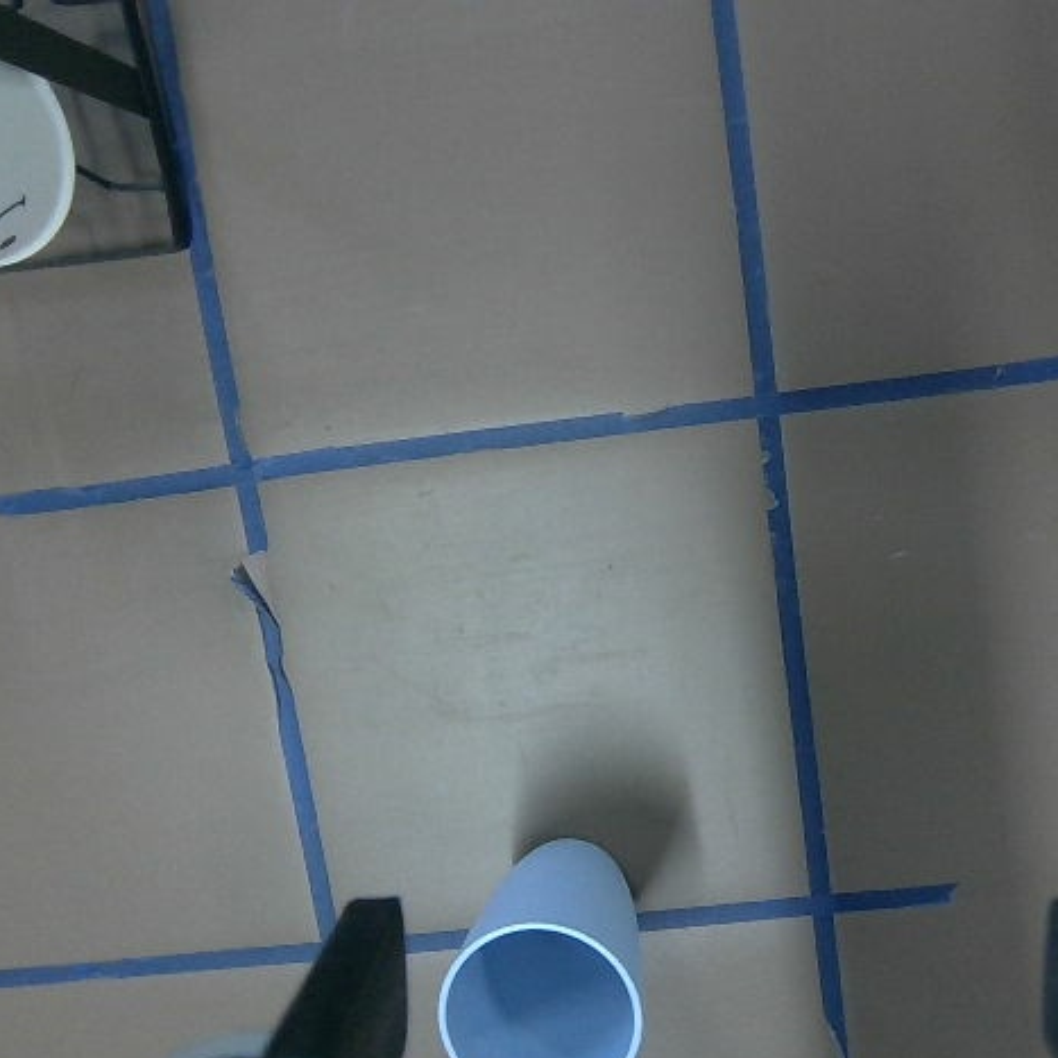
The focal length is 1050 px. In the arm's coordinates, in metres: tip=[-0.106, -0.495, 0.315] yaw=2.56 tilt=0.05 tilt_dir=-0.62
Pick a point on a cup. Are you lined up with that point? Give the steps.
Cup: at (542, 1009)
Going straight down, the gripper lands at: (701, 595)
Gap right in the picture ≈ -0.072 m
Gap up in the picture ≈ -0.174 m
Picture right, in the arm's axes = (cos(yaw), sin(yaw)) = (cos(2.56), sin(2.56)) = (-0.836, 0.549)
Picture up, in the arm's axes = (-sin(yaw), cos(yaw)) = (-0.549, -0.836)
Move = gap right × picture right + gap up × picture up = -0.072 × (-0.836, 0.549) + (-0.174) × (-0.549, -0.836) = (0.156, 0.106) m
Target = tip + move = (-0.106, -0.495) + (0.156, 0.106) = (0.050, -0.389) m
Length of the move = √(0.156² + 0.106²) = 0.189 m
Lined up (within 0.02 m)? 0.189 ≥ 0.02, so no
